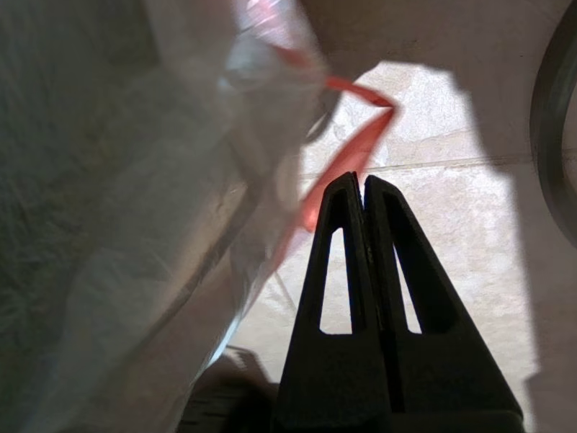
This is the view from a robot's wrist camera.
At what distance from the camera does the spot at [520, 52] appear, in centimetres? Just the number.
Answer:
21.2
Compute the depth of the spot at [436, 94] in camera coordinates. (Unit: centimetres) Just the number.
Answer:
24.0
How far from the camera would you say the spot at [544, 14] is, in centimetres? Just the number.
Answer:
19.7
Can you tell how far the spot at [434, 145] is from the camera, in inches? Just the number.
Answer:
10.4
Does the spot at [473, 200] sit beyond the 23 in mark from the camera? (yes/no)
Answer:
no
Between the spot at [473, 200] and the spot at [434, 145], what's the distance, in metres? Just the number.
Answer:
0.047
